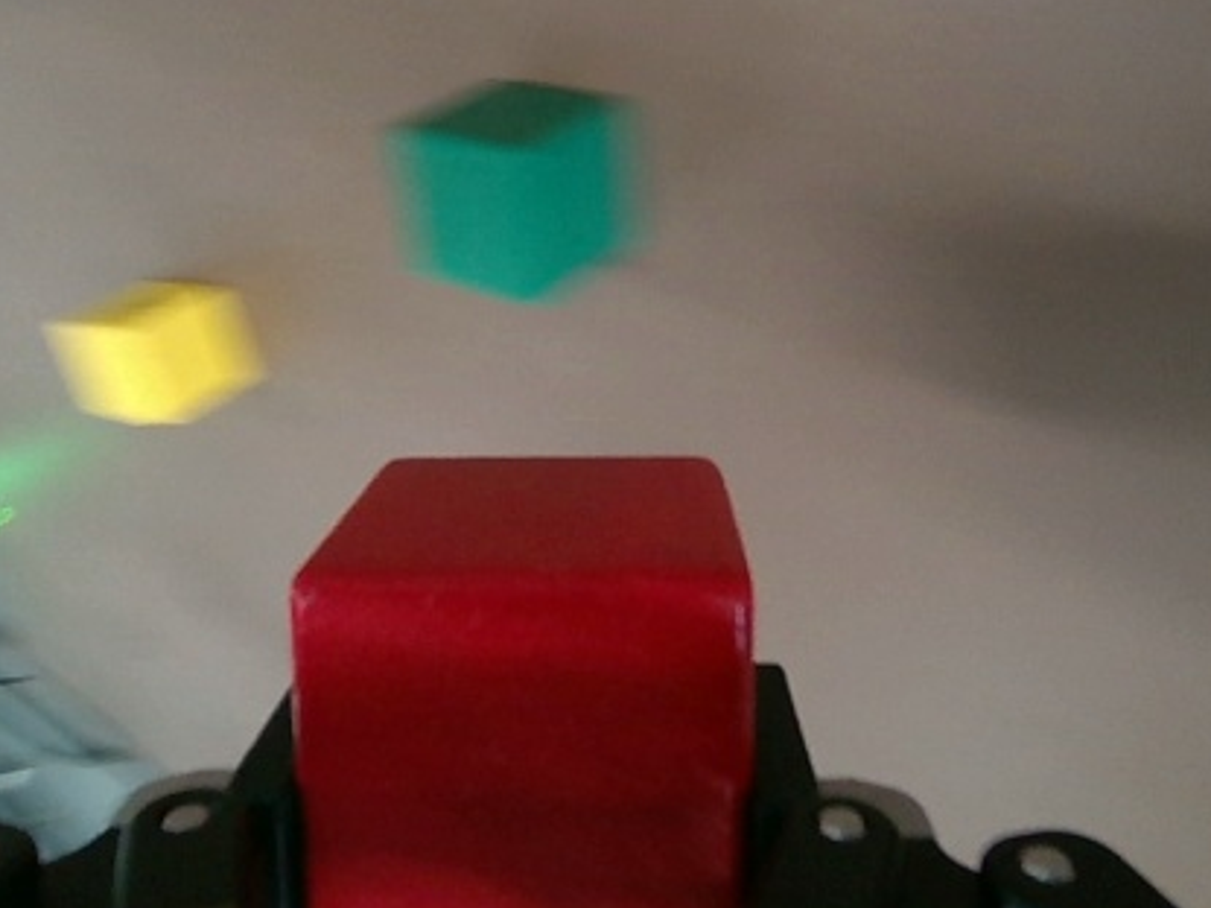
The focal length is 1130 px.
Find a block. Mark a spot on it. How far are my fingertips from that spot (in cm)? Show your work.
Where the fingertips would meet: at (551, 719), depth ~ 16.4 cm
Block: at (523, 661), depth ~ 12.4 cm
Forward = object depth - fingertip depth = 12.4 - 16.4 = -4.0 cm
Right of the fingertips ~ 0.0 cm
Down from the fingertips ~ -2.1 cm
Straight-line distance = sqrt(forward**2 + right**2 + down**2) = sqrt((-4.0)**2 + 0.0**2 + (-2.1)**2) = 4.5 cm
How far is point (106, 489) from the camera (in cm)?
70.6
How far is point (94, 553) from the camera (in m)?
0.766
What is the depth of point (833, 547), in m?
0.369
